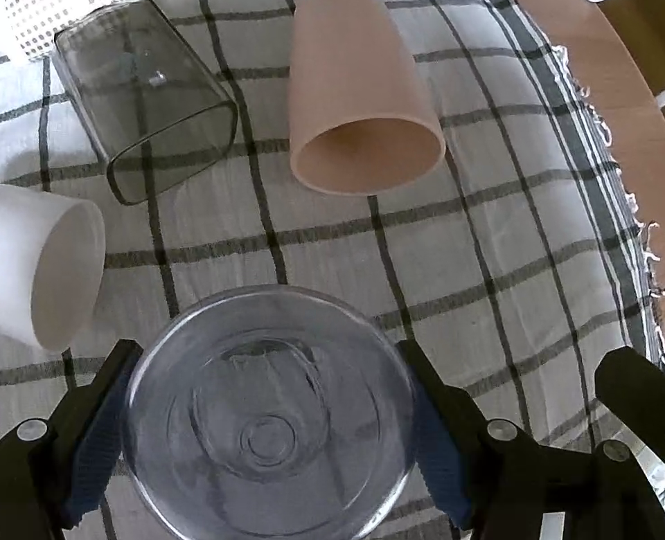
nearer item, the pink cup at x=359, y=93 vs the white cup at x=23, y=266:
The white cup.
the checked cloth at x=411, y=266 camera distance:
23.4 cm.
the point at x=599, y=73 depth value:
34.3 cm.
